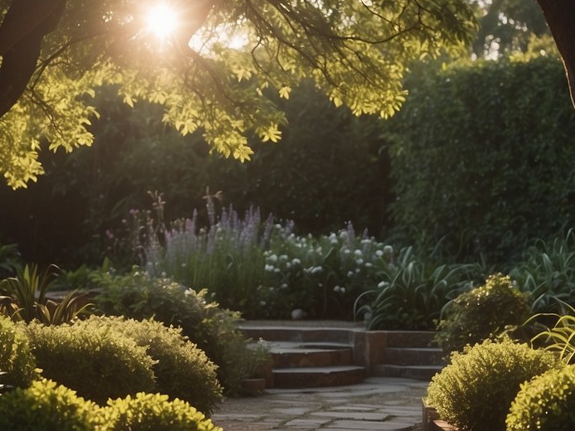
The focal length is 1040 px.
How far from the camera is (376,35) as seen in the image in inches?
344

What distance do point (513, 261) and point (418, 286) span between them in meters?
2.26

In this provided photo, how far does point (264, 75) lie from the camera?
29.5 feet

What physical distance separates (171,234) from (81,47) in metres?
6.76

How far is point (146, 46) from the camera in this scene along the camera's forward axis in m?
8.01

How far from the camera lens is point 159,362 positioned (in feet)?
21.0

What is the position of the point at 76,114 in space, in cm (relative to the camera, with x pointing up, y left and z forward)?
(81, 169, 834)

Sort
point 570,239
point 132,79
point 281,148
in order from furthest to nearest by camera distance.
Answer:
point 281,148
point 570,239
point 132,79

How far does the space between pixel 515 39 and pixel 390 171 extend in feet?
57.8

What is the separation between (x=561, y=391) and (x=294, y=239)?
9335 millimetres

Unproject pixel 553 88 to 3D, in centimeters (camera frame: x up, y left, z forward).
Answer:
(162, -338, 1334)

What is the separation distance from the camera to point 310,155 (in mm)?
16149

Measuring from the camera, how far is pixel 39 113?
818 cm

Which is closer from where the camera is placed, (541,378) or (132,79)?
(541,378)

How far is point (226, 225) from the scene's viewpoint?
1350 cm

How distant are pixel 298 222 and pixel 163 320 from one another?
7.70m

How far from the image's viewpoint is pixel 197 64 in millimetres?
8251

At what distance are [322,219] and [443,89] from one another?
294 cm

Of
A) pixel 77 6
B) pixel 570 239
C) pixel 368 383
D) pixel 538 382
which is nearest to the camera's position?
pixel 538 382

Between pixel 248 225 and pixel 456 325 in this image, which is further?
pixel 248 225

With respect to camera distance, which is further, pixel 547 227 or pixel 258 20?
pixel 547 227

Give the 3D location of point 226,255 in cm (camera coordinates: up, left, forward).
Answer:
(-50, 77, 1298)

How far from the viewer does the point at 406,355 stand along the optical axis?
10918 millimetres
